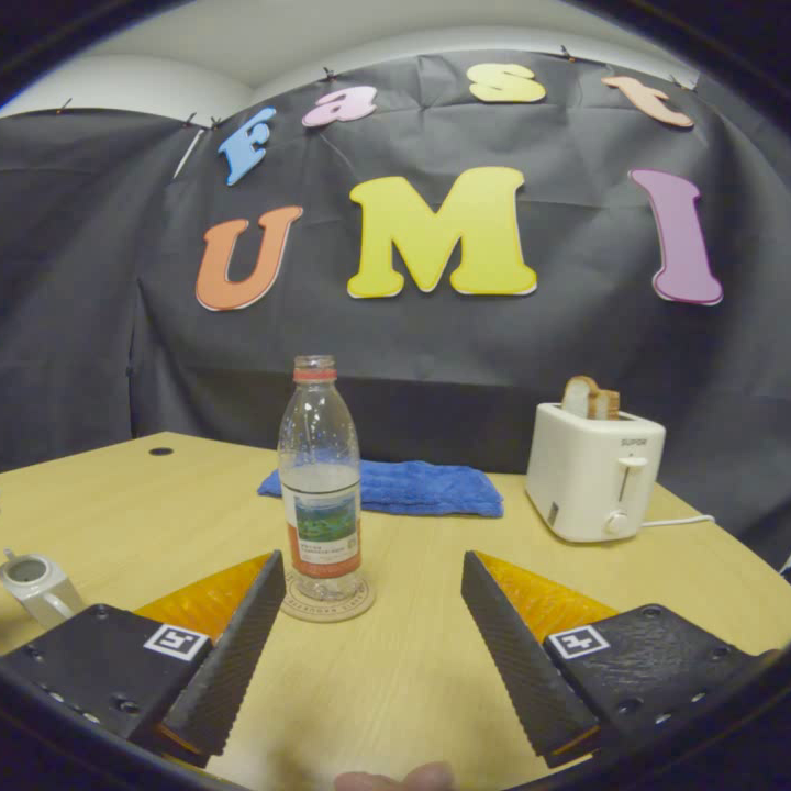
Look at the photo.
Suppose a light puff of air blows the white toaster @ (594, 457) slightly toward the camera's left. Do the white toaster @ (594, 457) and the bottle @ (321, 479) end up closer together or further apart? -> Closer together
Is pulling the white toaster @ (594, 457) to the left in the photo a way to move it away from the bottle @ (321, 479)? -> No
